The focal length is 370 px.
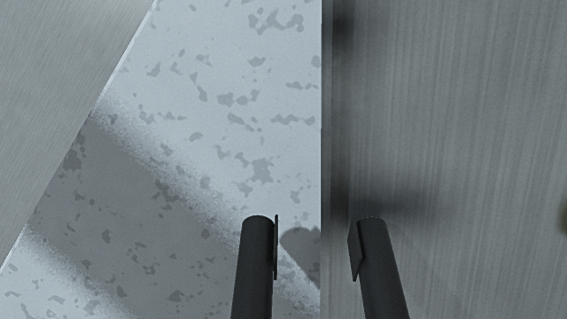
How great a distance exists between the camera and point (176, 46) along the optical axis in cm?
12.0

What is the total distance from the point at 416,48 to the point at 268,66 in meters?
0.045

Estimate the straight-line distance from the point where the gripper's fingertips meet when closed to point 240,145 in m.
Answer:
0.038

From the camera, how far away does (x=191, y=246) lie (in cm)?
14.5

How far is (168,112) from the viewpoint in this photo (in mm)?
128

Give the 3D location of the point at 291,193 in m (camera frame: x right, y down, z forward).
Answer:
(0.003, 0.012, 0.132)

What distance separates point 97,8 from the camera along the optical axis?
0.820 metres

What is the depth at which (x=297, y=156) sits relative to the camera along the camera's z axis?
12.7 centimetres

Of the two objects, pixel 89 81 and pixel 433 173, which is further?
pixel 89 81

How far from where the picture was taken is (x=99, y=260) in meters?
0.152

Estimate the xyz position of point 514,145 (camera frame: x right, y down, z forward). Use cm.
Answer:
(7.2, -0.4, 11.5)

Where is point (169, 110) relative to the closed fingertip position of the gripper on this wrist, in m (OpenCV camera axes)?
(-0.050, -0.040, 0.003)

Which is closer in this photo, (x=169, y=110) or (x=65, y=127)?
(x=169, y=110)

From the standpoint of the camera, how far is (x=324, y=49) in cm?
10.5

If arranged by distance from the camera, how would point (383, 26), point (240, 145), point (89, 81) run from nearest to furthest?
point (383, 26), point (240, 145), point (89, 81)

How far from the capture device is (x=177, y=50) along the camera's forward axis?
120mm

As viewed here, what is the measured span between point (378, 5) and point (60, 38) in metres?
0.954

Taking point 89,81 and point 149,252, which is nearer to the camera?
point 149,252

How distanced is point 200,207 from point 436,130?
0.087 metres

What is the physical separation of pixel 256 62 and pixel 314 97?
0.073 ft

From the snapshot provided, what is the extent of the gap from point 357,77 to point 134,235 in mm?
105

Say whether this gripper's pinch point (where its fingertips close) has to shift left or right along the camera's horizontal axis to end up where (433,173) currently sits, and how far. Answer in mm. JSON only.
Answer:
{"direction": "right", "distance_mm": 39}

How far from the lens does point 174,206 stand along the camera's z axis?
5.50 inches

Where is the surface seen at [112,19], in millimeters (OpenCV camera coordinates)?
(-383, -314, 824)

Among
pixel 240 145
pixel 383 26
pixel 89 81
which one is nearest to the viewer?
pixel 383 26

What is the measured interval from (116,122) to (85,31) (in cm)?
85.8
